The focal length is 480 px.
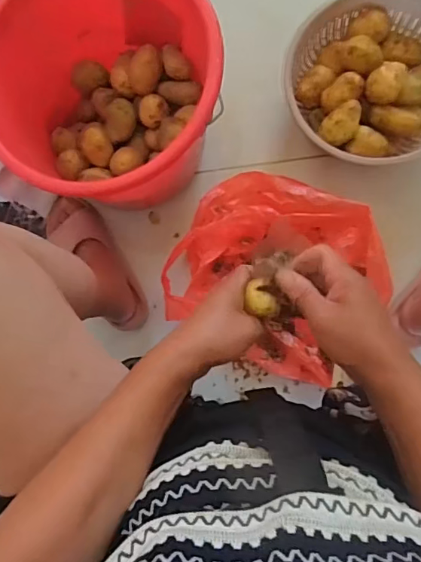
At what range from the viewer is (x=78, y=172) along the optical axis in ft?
2.238

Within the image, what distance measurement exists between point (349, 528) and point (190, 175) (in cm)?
58.4

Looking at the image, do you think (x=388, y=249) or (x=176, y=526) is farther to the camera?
(x=388, y=249)

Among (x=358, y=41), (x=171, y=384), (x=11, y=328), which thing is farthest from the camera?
(x=358, y=41)

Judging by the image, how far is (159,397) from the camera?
0.382 metres

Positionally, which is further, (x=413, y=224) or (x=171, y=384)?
(x=413, y=224)

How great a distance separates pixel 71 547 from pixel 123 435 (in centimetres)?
8.3

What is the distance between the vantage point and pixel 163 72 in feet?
2.192

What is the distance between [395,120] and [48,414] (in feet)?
1.994

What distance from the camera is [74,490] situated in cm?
33.3

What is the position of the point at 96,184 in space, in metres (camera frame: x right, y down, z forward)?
(-0.130, -0.109, 0.540)

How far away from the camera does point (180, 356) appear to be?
0.398 metres

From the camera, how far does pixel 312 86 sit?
2.351ft

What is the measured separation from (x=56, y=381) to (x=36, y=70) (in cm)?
45.1

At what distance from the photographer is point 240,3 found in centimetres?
94.9

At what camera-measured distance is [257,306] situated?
0.438 m

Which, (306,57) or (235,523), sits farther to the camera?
(306,57)

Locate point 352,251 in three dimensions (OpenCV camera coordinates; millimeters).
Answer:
(203, -42, 708)

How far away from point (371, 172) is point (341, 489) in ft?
1.800

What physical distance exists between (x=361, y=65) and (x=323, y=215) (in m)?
0.220

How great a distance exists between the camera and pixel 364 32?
72.9cm

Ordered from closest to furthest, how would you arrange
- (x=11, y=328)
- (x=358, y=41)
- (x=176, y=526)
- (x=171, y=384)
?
(x=176, y=526)
(x=11, y=328)
(x=171, y=384)
(x=358, y=41)

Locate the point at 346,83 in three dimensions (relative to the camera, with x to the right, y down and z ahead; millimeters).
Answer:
(190, -280, 705)
